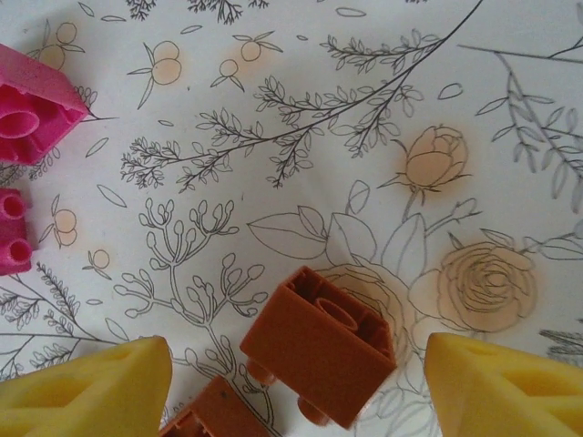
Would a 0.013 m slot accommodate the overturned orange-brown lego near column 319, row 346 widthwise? No
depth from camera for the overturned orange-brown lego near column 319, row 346 Around 8.0 cm
